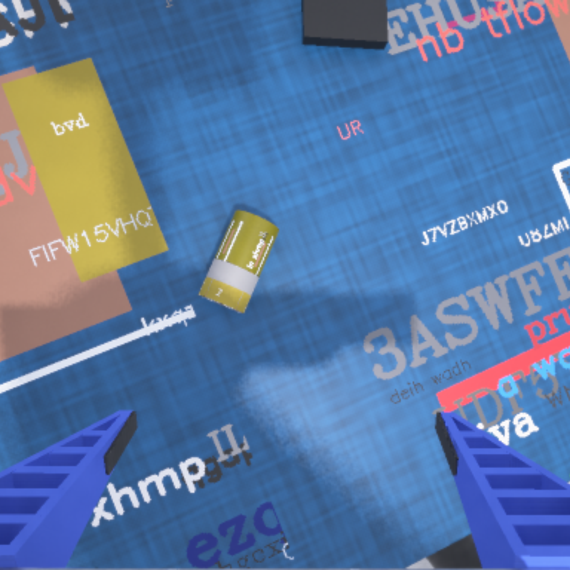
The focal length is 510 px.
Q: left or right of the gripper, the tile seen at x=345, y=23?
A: right
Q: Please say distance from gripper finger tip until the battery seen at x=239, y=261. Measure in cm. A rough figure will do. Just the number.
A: 12
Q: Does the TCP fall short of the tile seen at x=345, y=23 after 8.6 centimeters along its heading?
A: Yep.
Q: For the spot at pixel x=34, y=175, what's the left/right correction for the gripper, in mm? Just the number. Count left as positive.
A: +143
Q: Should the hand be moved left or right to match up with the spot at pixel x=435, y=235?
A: right
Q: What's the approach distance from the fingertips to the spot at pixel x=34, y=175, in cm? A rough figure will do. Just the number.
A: 14
